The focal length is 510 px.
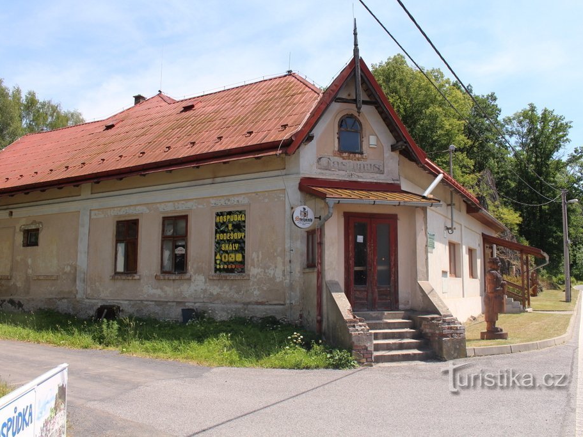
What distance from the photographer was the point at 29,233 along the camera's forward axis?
17.6 m

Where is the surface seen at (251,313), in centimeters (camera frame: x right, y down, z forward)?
(-100, 234, 1266)

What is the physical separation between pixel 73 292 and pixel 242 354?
8190 mm

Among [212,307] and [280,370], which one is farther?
[212,307]

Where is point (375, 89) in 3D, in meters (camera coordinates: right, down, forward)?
(2.15, -3.29, 13.01)

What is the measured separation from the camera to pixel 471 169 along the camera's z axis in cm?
4182

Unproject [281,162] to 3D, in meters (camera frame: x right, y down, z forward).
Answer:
(-0.24, -1.37, 12.64)

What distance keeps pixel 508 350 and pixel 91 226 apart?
12261mm

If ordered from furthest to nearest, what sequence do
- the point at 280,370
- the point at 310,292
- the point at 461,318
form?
1. the point at 461,318
2. the point at 310,292
3. the point at 280,370

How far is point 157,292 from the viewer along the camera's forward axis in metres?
14.2

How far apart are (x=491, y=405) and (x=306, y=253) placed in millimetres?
6107

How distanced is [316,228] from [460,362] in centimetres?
419

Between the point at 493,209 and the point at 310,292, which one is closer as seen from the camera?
the point at 310,292

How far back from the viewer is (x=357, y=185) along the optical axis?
12.9 m

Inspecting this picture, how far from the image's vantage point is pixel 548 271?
165ft

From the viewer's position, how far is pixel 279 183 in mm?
12612

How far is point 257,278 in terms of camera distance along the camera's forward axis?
1272 cm

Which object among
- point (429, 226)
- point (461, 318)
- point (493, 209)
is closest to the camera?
point (429, 226)

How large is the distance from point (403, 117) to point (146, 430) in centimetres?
2975

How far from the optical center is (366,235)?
495 inches

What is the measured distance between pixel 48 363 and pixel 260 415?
537 cm

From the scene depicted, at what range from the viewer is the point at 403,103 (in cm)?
3282

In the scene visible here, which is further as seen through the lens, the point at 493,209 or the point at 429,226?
the point at 493,209
